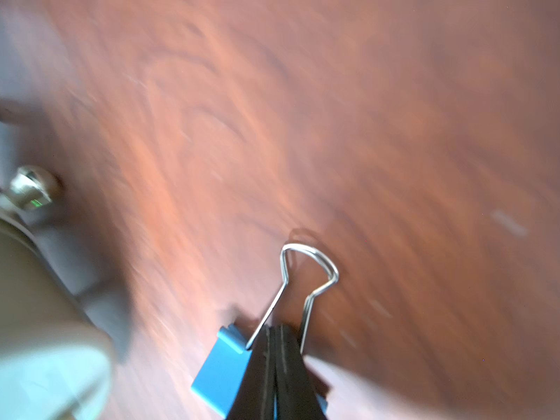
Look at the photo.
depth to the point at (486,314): 0.059 metres
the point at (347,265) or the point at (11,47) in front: the point at (347,265)
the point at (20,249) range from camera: 0.145 metres
